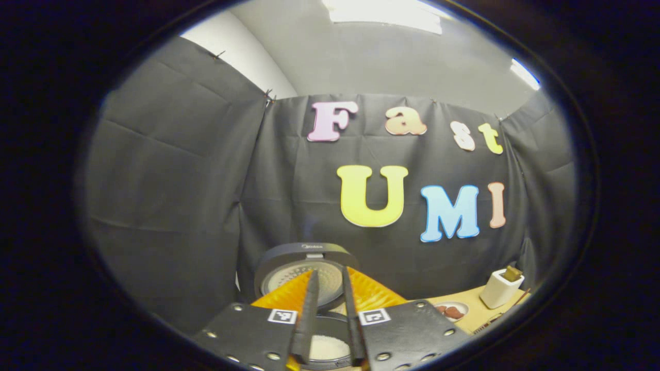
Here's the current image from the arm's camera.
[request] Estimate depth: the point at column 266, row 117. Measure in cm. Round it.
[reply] 103
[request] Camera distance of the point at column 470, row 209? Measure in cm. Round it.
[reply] 60
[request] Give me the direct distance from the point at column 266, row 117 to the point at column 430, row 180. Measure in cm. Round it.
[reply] 114
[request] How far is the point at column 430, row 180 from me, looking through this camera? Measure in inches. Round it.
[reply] 28
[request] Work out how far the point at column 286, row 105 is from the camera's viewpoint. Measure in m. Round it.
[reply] 1.07
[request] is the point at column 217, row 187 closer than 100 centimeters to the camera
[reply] yes
